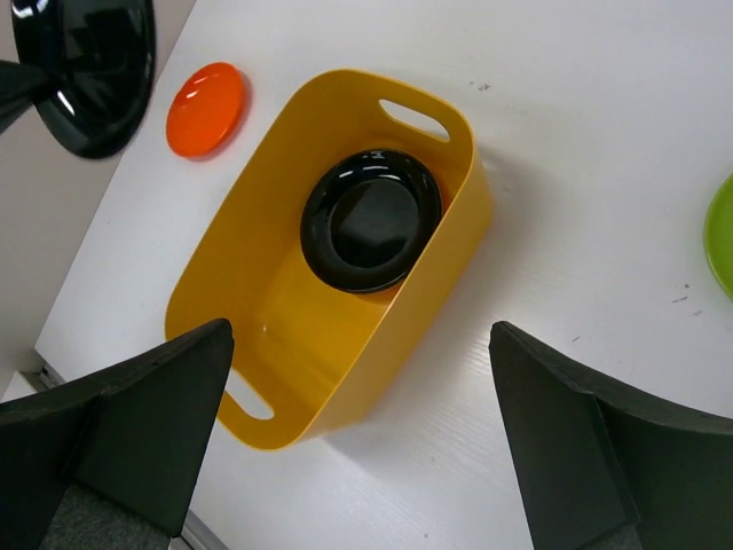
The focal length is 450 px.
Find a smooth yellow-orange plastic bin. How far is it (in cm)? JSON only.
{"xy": [318, 352], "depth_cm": 47.2}
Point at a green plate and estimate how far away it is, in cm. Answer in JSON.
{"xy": [716, 237], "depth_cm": 33.0}
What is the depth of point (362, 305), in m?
0.462
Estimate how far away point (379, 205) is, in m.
0.457
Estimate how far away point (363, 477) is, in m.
0.421
